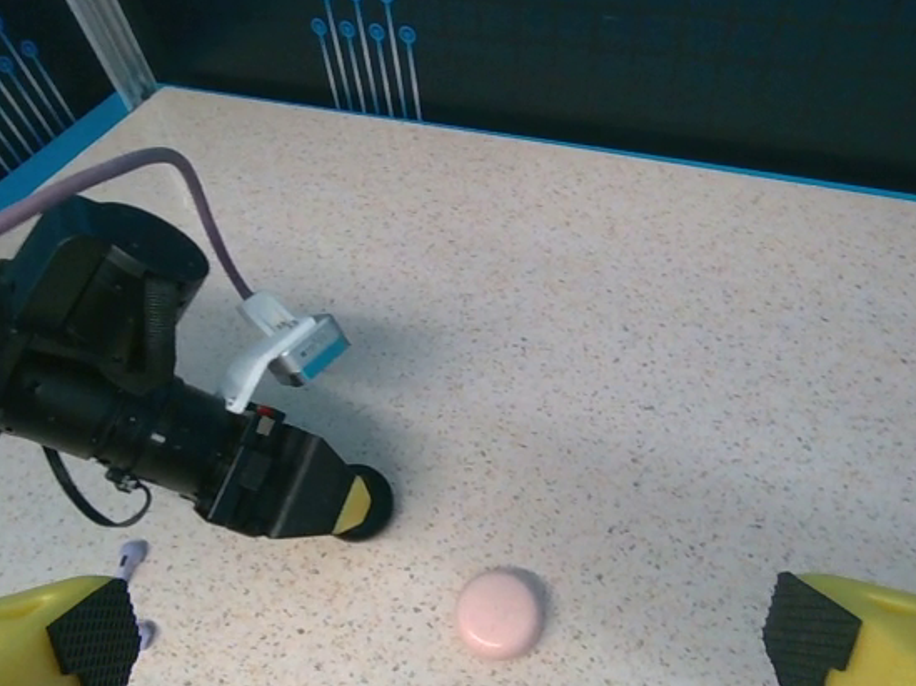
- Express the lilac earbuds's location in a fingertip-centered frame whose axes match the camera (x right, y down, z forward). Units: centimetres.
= -20.2, 8.8, 33.2
